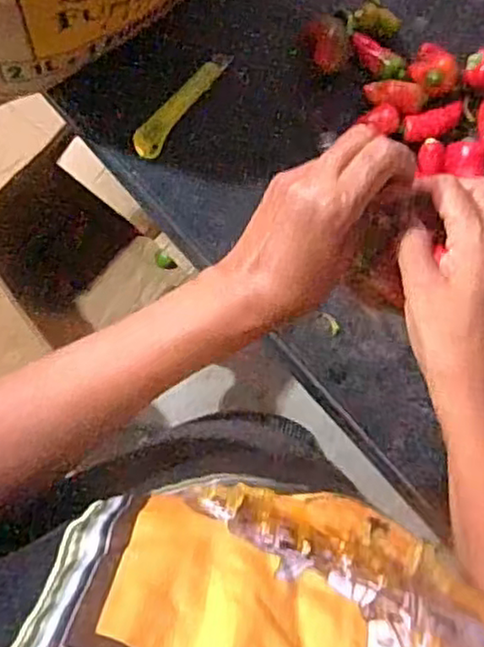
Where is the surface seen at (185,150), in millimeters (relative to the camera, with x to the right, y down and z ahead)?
(-62, -190, 686)

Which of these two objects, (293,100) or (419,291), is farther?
(293,100)

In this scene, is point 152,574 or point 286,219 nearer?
point 152,574

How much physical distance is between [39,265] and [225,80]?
0.636 meters

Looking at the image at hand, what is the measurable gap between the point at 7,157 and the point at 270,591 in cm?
102.9

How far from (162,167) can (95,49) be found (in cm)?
14.2

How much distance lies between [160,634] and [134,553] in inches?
1.01

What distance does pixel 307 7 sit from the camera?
69.8 centimetres

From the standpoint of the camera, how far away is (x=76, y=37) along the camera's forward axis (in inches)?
22.38

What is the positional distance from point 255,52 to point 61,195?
1.915ft

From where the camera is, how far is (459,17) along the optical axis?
29.23 inches

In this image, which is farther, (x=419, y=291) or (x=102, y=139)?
(x=102, y=139)

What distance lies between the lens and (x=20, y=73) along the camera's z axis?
598mm

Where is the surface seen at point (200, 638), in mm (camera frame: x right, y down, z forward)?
(-15, 99, 236)

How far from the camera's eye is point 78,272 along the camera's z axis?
1.257m

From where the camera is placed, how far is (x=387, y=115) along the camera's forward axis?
678 mm

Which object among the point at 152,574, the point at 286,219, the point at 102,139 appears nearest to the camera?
the point at 152,574

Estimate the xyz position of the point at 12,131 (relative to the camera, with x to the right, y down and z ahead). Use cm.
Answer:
(-41.8, -35.1, 111.3)

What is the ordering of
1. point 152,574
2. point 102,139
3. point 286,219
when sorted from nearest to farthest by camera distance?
1. point 152,574
2. point 286,219
3. point 102,139

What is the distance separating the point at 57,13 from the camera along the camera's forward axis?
51.7cm

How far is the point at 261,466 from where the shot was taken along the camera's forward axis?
523mm

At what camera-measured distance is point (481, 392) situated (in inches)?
14.82

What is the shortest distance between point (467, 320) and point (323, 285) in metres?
0.077
